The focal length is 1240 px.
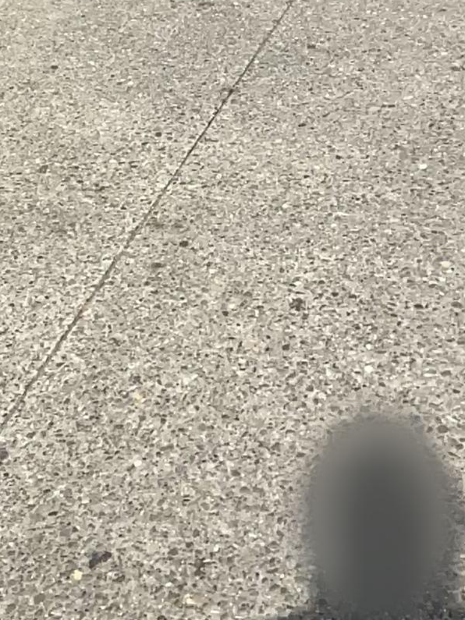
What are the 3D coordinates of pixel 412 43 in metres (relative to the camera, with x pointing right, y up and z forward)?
(0.57, 0.84, 3.88)

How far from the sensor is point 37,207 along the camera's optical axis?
3.10 m

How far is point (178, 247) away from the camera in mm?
2917

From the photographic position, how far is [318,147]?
10.9 feet

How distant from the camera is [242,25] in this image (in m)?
4.05

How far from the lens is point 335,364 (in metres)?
2.52

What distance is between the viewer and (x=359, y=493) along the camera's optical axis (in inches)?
87.1

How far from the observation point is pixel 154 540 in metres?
2.14

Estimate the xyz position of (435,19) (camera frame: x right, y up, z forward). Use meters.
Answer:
(0.67, 0.96, 4.02)

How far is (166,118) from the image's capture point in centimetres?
350

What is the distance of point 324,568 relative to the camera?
207 centimetres
